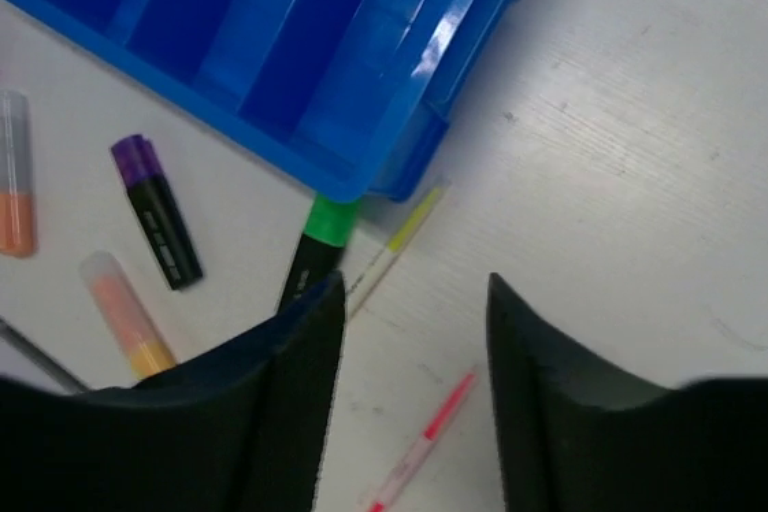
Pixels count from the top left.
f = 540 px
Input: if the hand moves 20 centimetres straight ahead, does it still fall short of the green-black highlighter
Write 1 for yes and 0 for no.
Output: 0
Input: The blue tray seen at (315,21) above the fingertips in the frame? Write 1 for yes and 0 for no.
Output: 1
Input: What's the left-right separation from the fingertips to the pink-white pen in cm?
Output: 0.7 centimetres to the left
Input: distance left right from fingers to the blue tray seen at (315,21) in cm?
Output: 6.2 centimetres to the left
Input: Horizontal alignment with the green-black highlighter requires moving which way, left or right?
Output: Left
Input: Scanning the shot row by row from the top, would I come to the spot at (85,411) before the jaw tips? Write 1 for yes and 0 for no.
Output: 0
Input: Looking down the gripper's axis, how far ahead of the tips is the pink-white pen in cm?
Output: About 1.0 centimetres
